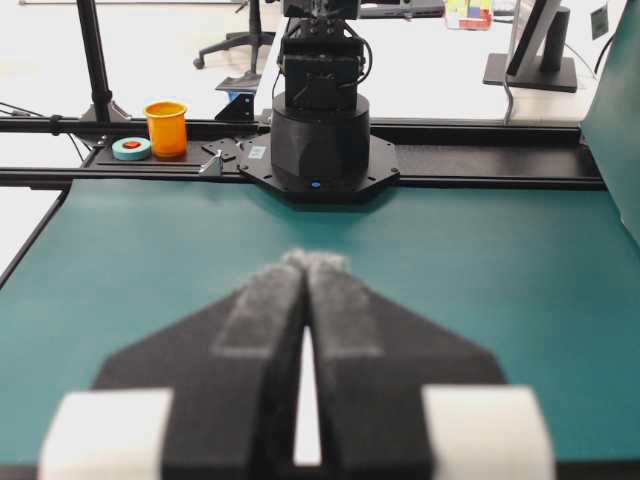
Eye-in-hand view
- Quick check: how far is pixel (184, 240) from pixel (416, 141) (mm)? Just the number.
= 401
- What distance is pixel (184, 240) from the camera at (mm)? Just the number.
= 700
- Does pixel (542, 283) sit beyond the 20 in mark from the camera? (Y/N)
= Y
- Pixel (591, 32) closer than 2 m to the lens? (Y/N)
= Y
